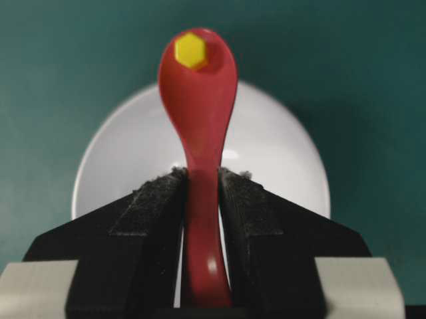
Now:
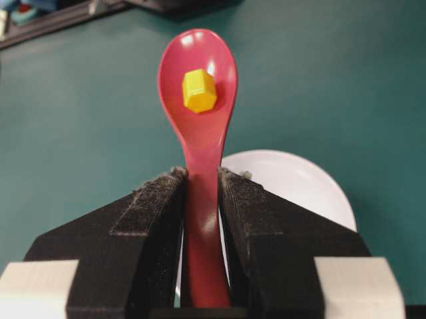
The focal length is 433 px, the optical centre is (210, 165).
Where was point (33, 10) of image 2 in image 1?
out of view
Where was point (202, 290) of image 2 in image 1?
moved
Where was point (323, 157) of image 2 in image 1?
[291, 61]
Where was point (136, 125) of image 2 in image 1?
[29, 11]
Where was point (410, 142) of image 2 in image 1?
[411, 36]
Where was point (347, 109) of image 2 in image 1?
out of view
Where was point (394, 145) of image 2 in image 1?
[389, 40]
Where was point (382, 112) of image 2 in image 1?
out of view
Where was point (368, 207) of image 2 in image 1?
[347, 136]
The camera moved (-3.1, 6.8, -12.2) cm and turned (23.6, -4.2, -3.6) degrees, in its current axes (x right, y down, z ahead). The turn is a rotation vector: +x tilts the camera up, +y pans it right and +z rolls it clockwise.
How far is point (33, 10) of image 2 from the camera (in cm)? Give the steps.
Match in image 1: out of view, so can't triangulate
Estimated depth ≈ 66.4 cm
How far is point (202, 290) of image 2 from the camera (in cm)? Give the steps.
Match in image 1: it moved, so can't triangulate
Estimated depth ≈ 13.9 cm
